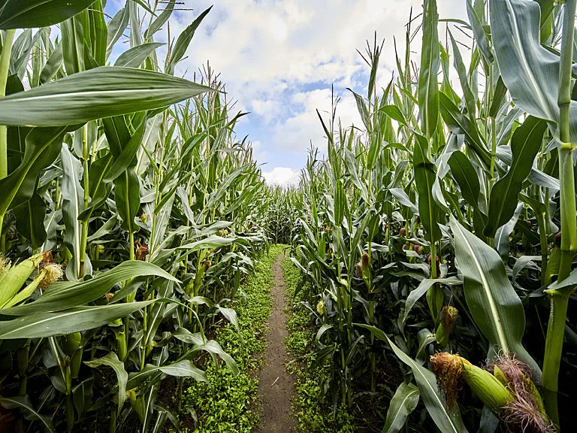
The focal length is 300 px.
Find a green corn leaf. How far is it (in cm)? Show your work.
Location: (491, 296)
Edges: (452, 216), (538, 380)
Size in the image = √((538 - 452)² + (380 - 216)²) = 185 px
Actual size ≈ 38.0 cm
Depth = focal length × actual size / size in the image = 300 × 38.0 / 185 = 61.6 cm
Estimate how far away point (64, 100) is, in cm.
50.3
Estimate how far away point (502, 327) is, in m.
0.604
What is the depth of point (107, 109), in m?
0.514
